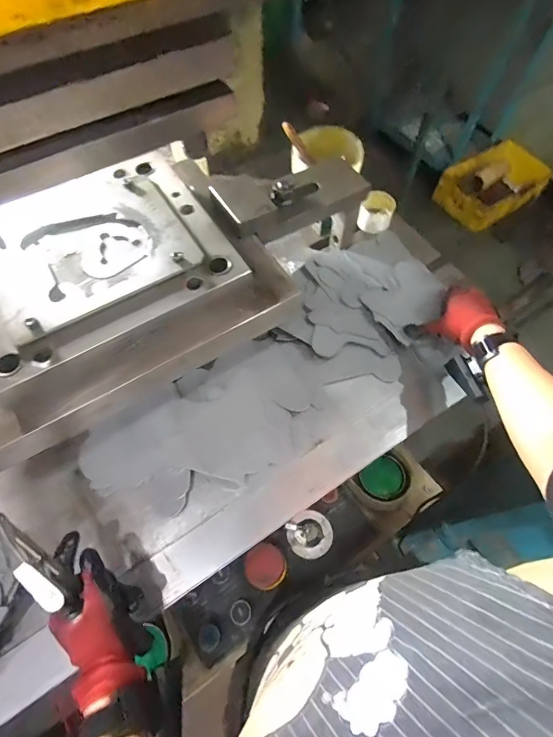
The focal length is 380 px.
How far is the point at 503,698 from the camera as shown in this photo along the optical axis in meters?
0.188

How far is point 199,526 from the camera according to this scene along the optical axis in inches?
20.72

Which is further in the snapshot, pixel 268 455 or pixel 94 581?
pixel 268 455

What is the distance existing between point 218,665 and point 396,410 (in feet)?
1.417

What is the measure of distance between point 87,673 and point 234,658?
216 millimetres

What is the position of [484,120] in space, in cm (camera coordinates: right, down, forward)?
(105.9, -126.1, 195.5)

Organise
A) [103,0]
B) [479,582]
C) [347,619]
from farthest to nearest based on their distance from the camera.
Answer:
[347,619] > [479,582] > [103,0]

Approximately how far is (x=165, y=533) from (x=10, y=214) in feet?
1.600

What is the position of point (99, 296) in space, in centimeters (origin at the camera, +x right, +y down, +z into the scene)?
(-21.1, -8.6, 45.8)

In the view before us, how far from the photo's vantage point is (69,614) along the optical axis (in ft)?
1.307

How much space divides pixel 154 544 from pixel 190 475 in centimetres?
9.9

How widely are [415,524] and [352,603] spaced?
3.373 feet

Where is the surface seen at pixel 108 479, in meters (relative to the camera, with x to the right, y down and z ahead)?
(-0.240, 0.159, 0.548)

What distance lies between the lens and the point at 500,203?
2214mm

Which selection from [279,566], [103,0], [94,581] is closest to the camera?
[103,0]

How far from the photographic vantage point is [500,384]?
0.478 m

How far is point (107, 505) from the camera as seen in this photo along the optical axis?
0.533m

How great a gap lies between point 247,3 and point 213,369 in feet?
2.027

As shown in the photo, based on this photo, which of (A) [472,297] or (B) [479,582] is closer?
(B) [479,582]

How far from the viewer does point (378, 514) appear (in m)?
0.605

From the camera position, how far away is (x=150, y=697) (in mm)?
384

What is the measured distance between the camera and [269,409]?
0.587 meters
